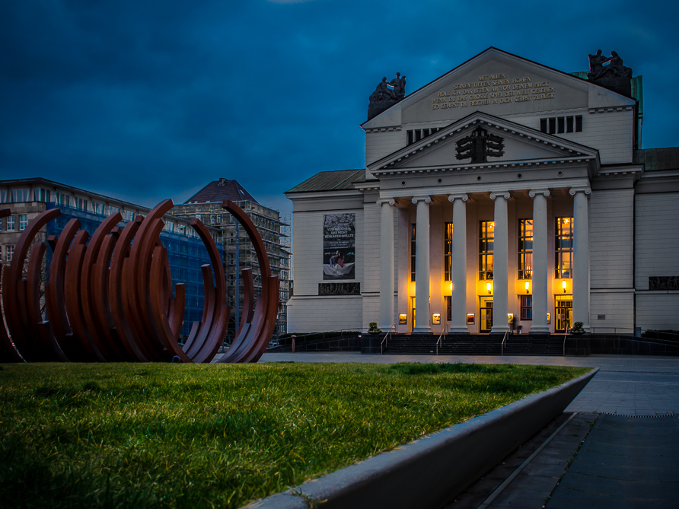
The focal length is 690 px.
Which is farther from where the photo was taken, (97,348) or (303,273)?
(303,273)

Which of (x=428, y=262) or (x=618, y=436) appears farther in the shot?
(x=428, y=262)

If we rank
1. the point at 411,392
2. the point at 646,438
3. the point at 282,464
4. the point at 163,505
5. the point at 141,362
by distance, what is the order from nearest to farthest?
the point at 163,505
the point at 282,464
the point at 411,392
the point at 646,438
the point at 141,362

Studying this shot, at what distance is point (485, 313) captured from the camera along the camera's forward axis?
55.2m

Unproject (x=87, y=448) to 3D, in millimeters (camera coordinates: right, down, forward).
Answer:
(-1625, 1254, 4433)

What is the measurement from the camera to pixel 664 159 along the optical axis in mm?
53993

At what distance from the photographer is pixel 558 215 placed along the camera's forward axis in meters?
52.4

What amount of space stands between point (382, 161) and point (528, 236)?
12.7 metres

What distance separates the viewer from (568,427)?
444 inches

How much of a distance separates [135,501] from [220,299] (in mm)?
18491

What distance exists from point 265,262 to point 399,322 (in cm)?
3357

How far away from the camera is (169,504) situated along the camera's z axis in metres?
3.30

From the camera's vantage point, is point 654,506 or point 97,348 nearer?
point 654,506

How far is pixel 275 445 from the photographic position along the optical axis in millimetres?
4921

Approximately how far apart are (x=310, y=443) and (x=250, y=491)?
1451mm

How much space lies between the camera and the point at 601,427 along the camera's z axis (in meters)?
11.4

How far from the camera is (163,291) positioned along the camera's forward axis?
21.9 meters

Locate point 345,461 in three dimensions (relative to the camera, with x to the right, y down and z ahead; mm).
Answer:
(41, 1327, 4431)

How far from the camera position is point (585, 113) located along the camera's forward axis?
52.5 meters

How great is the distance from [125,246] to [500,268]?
116 feet

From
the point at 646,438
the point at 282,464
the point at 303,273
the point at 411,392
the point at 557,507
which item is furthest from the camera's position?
the point at 303,273

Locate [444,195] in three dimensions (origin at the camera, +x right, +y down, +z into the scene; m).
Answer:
(7.76, -4.40, 51.42)

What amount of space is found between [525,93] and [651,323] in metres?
19.5
